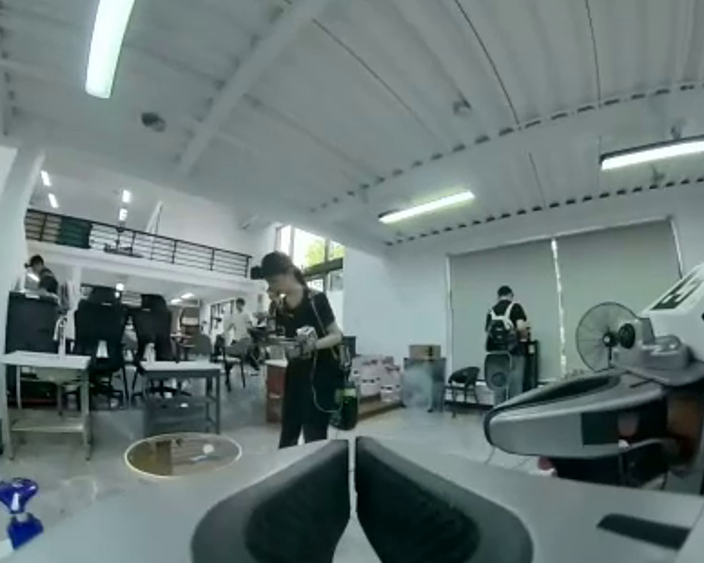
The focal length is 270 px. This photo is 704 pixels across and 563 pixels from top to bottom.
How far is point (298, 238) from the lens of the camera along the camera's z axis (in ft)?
25.002

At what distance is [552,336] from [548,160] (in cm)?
279.0

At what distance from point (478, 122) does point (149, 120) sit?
2777 millimetres

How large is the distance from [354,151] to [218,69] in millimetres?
1555

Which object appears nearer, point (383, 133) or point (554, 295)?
point (383, 133)

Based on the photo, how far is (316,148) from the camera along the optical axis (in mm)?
2804

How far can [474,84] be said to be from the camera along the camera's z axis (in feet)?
6.198

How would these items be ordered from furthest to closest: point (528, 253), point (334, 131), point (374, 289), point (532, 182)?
point (374, 289), point (528, 253), point (532, 182), point (334, 131)

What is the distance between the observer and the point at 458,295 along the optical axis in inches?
198.92

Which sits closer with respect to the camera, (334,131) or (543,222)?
(334,131)

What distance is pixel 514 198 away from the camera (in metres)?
3.741

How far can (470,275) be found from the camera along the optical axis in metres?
4.956

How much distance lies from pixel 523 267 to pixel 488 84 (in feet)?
11.173

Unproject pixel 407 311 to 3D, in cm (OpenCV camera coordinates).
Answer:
(113.4, 60.6, 553.3)

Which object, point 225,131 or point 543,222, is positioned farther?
point 543,222

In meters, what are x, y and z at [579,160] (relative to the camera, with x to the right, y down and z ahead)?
(2.700, -1.497, 2.628)

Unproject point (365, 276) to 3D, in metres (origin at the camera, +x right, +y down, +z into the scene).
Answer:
(0.309, -0.108, 6.247)

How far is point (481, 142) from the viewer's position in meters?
2.551

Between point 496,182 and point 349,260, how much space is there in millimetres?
3862

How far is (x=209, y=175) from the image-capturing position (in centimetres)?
312.7

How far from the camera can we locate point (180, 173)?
8.837 feet

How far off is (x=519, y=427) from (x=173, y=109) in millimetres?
3078

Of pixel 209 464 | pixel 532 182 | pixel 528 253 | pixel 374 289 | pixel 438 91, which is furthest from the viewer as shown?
pixel 374 289
